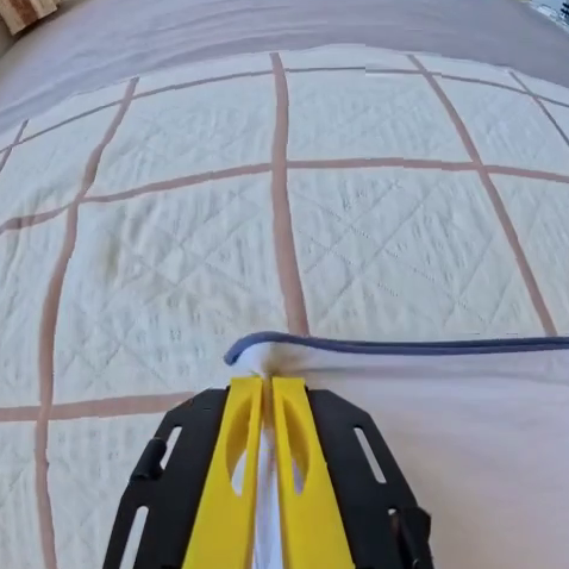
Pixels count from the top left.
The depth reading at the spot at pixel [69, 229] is 0.261 metres.
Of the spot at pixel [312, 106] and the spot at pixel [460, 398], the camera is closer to the spot at pixel [460, 398].
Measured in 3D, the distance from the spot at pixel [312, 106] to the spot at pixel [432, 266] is 0.212 metres.
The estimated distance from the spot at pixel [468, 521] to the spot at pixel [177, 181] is 0.320 metres.
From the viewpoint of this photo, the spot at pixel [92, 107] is 0.379 metres away.
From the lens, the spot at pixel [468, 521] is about 0.137 metres away.
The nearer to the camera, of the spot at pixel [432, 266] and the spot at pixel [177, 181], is the spot at pixel [432, 266].
